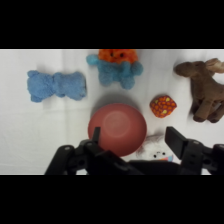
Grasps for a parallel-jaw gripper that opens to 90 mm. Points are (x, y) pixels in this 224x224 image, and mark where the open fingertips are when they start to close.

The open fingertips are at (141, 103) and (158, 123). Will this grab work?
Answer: No

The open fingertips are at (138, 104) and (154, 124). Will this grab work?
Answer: No

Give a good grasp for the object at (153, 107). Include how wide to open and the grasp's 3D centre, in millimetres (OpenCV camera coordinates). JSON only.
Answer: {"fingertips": [[153, 95], [166, 117]], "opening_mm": 87, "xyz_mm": [149, -21, 379]}

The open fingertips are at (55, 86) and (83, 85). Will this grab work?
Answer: No

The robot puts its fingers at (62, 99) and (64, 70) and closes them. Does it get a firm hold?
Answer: Yes

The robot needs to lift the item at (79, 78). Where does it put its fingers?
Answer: [[59, 69], [63, 100]]

